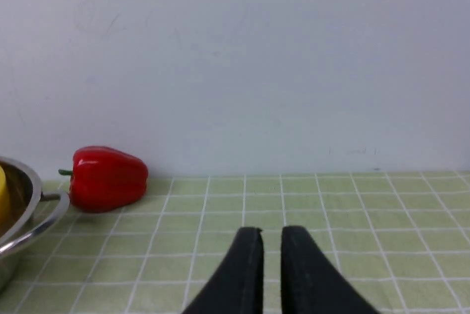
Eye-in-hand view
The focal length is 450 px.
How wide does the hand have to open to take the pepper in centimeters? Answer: about 8.8cm
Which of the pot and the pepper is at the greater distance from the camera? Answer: the pepper
